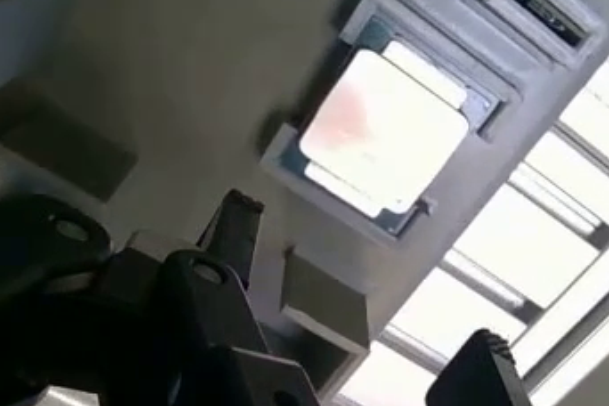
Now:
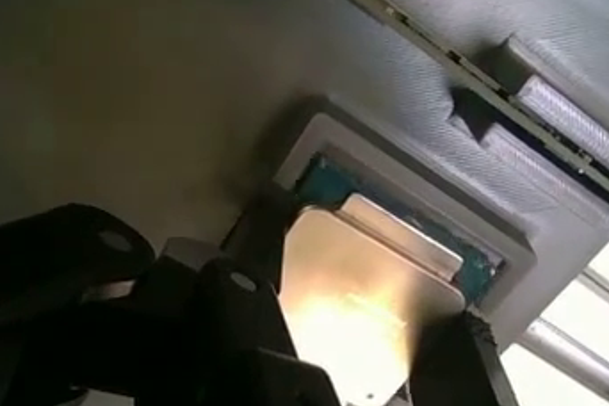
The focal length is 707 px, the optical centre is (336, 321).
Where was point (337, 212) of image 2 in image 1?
[382, 54]
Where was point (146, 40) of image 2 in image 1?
out of view
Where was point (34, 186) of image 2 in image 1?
[165, 44]
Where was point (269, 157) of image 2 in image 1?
[334, 24]
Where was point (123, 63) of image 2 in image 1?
out of view
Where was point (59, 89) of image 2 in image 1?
out of view
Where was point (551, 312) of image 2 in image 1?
[535, 157]
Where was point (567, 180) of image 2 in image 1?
[542, 26]
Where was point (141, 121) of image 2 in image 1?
out of view
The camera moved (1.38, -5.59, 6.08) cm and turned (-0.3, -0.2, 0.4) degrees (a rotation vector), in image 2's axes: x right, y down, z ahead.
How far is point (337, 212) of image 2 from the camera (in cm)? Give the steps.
Same point in image 1: (382, 54)
Lens distortion: small
Corrected for the turn = (382, 54) rotated by (0.3, 0.2, -0.4) degrees = (383, 49)
Parallax in y = 49 - 212 = -163 px
Pixels from centre = 49 - 321 = -272 px
Depth = (focal length * move down - pixels from centre * move ahead) / parallax = (707 * (-5.59) - (-272) * 6.08) / (-163) = (-3952.13 - (-1653.76)) / (-163) = -2298.37 / (-163) = 14.1 cm
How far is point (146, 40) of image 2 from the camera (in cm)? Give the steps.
Same point in image 1: out of view, so can't triangulate
Estimated depth ≈ 13.8 cm
